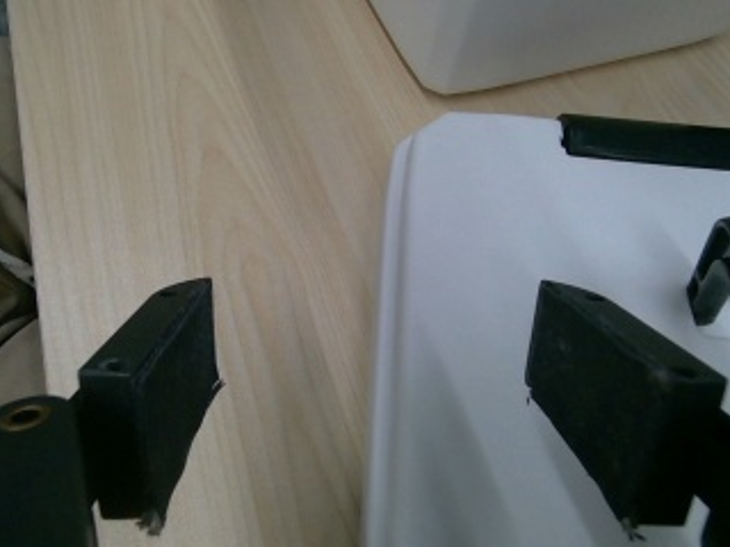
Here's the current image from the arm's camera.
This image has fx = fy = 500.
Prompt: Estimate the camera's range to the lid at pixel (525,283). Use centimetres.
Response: 14.5 cm.

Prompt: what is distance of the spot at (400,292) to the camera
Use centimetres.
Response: 14.3 cm.

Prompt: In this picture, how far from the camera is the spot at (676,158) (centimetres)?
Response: 17.0 cm.

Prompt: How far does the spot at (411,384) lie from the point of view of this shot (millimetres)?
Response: 129 mm.

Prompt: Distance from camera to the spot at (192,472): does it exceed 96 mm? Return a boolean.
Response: True

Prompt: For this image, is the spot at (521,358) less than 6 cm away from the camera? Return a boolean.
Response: False

